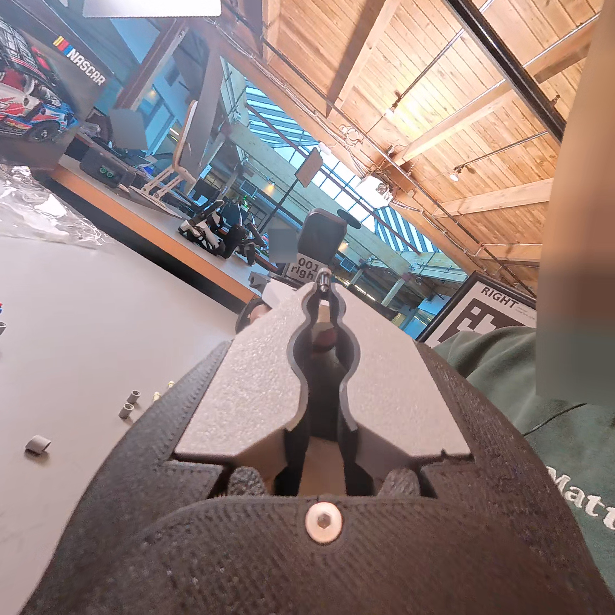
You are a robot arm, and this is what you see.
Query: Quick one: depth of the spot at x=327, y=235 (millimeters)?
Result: The spot at x=327, y=235 sits about 322 mm away.
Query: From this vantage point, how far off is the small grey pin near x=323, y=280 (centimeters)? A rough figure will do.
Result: It's roughly 14 cm from the lens.
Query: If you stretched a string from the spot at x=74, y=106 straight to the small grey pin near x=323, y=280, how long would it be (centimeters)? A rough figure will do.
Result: About 66 cm, straight-line.
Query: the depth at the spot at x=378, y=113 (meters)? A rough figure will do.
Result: The camera is 4.38 m from the spot at x=378, y=113.
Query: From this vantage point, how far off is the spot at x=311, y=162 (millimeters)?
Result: Estimated at 2970 mm.
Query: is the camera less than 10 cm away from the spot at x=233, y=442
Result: Yes.
